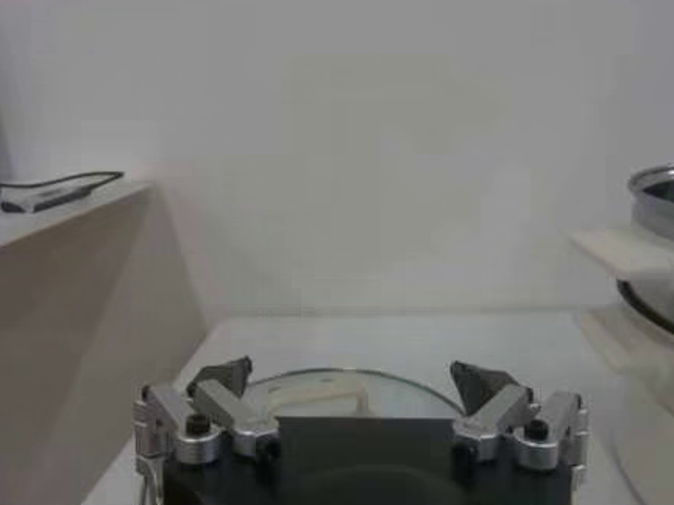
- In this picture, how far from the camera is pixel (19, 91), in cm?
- Approx. 67.0 cm
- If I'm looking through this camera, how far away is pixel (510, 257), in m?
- Approx. 0.659 m
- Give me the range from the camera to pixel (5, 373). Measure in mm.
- Approx. 807 mm
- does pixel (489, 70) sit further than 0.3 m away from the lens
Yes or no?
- Yes
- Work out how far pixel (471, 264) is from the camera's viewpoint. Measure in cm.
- Approx. 66.7 cm
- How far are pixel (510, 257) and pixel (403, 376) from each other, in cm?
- Approx. 22.8 cm
